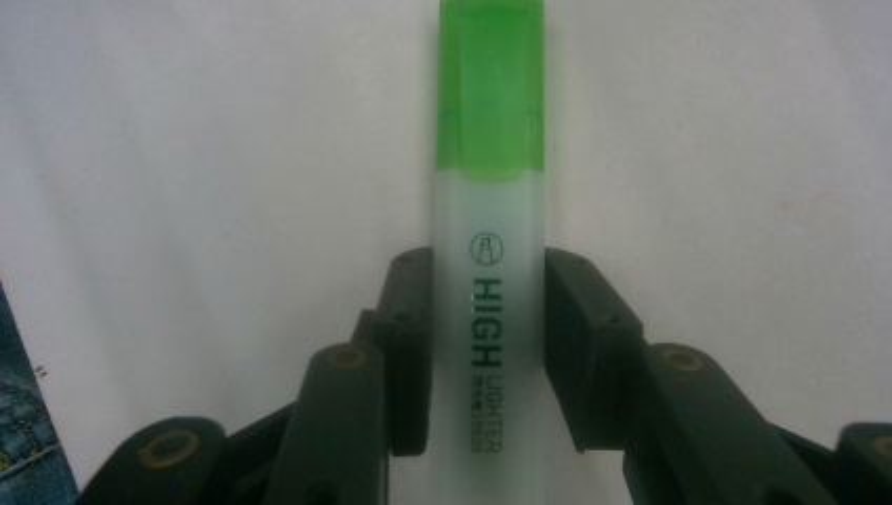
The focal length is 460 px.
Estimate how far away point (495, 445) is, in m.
0.08
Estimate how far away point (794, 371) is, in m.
0.12
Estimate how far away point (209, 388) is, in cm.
12.1
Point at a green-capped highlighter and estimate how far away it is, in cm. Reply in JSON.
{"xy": [484, 453], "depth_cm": 8.1}
